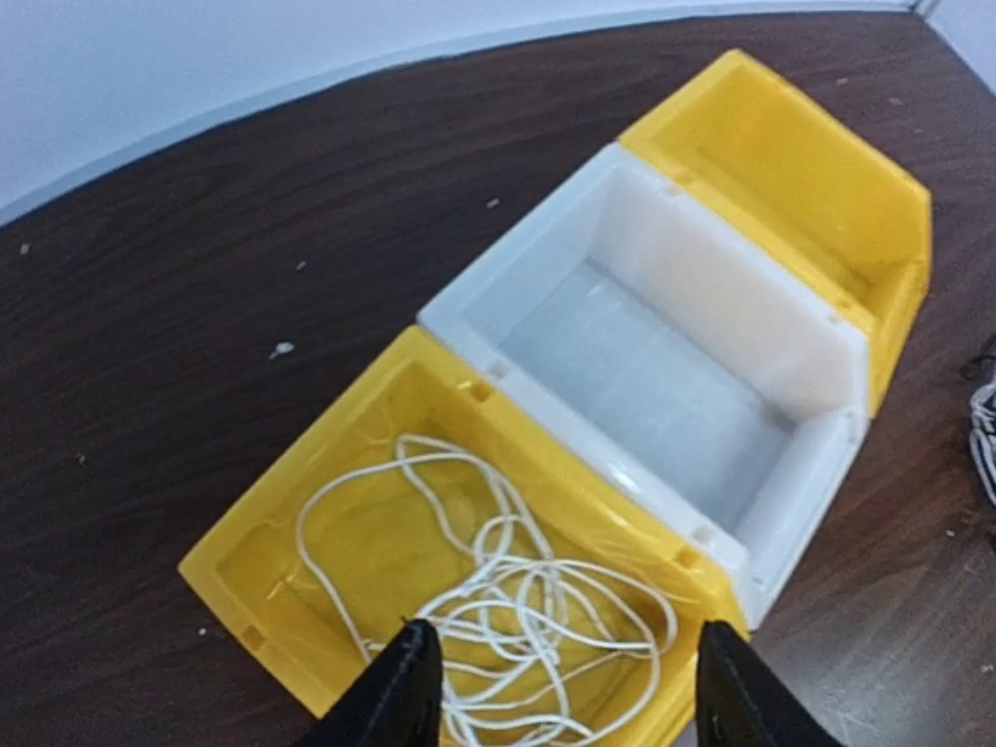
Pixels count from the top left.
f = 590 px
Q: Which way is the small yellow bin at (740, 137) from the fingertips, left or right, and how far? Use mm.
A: right 104 millimeters
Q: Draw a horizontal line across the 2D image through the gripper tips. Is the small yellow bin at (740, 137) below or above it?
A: above
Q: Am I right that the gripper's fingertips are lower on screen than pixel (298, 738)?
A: no
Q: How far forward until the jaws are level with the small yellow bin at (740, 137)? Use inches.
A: 12 inches
